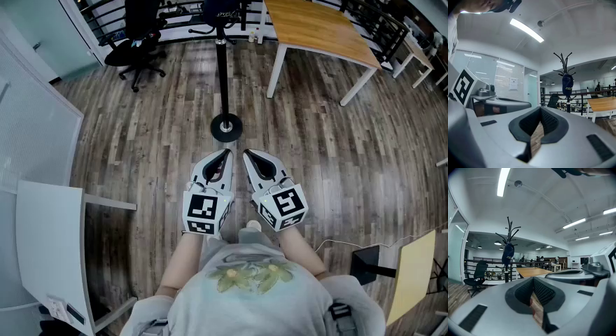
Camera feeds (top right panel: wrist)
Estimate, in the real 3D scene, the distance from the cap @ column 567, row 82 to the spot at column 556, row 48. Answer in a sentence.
It's about 2.70 m.
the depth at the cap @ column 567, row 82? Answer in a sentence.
It's 0.49 m away.
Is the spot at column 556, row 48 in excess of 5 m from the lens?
no
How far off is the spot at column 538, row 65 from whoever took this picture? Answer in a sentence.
Its depth is about 3.01 m.
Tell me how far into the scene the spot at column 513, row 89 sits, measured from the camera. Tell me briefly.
1.95 m from the camera.
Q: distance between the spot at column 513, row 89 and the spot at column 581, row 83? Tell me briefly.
~7.05 m
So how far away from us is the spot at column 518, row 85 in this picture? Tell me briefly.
Close to 2.10 m.
